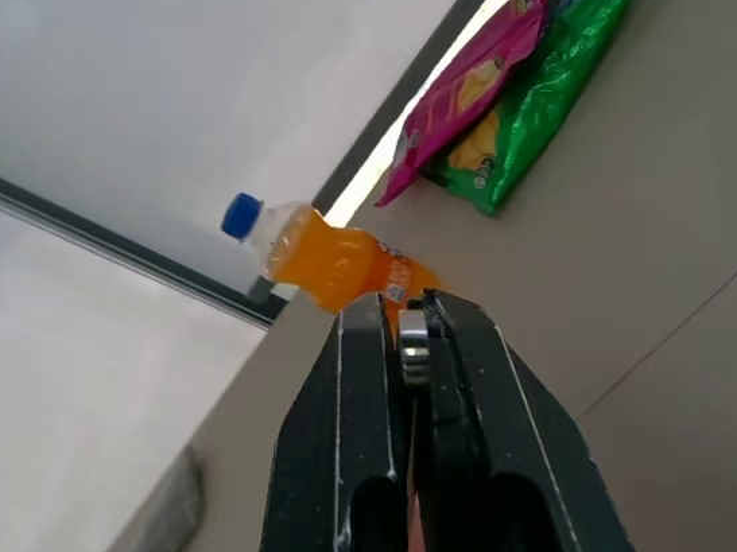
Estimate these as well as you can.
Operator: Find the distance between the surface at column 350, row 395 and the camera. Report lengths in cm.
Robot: About 6.7 centimeters.
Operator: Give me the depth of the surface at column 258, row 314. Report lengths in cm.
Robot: About 82.2 centimeters.
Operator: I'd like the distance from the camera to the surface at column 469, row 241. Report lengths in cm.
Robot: About 38.1 centimeters.
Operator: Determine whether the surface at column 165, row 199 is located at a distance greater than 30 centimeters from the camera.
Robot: Yes.
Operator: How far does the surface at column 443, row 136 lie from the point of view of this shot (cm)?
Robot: About 39.3 centimeters.
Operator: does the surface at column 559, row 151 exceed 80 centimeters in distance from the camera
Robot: No.
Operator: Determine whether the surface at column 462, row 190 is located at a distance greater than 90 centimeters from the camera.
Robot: No.
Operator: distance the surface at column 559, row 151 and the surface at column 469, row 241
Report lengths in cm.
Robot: About 8.4 centimeters.
